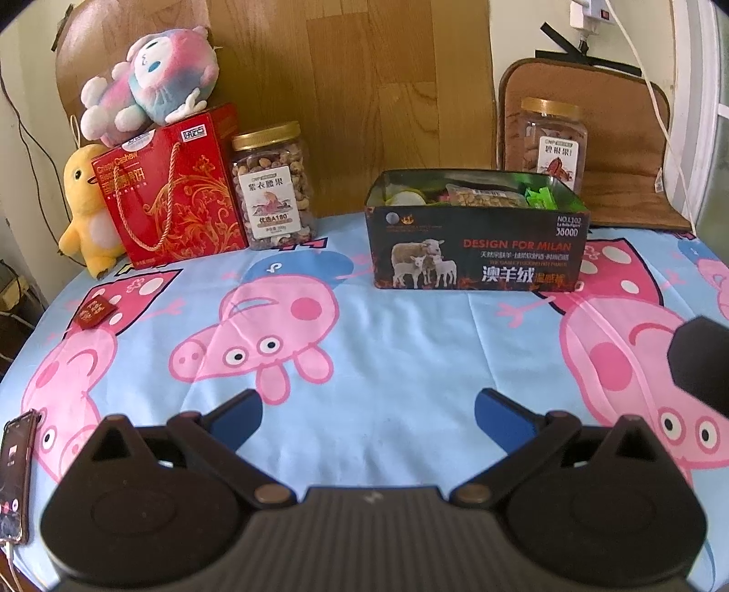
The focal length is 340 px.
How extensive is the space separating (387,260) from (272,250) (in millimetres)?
182

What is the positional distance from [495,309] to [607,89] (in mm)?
455

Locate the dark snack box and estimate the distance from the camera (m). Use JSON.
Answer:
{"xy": [479, 255], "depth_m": 0.278}

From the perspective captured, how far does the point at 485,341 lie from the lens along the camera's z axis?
252mm

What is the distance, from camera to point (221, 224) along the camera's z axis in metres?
0.401

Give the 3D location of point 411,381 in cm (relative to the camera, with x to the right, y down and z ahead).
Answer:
(2.7, 4.8, 23.1)

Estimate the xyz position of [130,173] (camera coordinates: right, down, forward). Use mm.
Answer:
(-318, -183, 332)

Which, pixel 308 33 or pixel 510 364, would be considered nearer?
pixel 510 364

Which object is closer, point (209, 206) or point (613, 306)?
point (613, 306)

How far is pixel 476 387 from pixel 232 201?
352 millimetres

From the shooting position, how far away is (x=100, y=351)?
0.284m

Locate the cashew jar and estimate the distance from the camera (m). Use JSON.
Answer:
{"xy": [274, 186], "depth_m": 0.365}

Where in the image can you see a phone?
(14, 474)

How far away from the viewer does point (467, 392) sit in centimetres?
21.9

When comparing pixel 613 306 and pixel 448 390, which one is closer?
pixel 448 390

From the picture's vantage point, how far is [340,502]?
54 mm

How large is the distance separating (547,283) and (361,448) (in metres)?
0.219

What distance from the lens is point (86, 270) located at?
1.484ft

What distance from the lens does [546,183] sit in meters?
0.331

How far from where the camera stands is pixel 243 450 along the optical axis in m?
0.199
